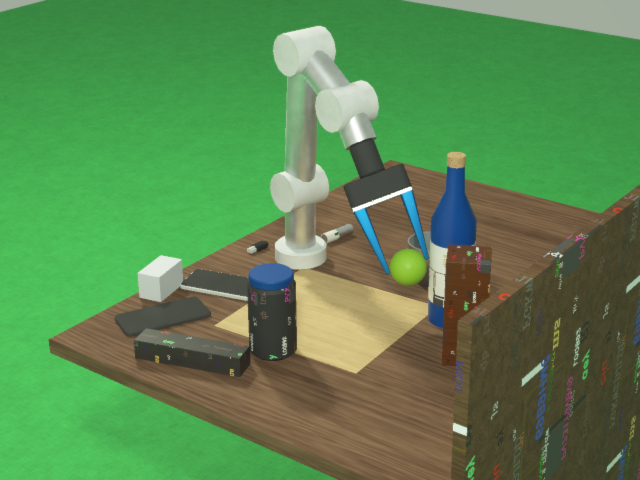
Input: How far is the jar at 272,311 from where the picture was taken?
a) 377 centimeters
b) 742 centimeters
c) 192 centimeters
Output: c)
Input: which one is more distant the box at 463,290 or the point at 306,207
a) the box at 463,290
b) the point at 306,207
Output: b)
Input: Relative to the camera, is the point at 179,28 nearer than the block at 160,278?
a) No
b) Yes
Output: a)
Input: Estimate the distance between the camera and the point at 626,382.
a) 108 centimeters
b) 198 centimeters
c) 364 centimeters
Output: b)
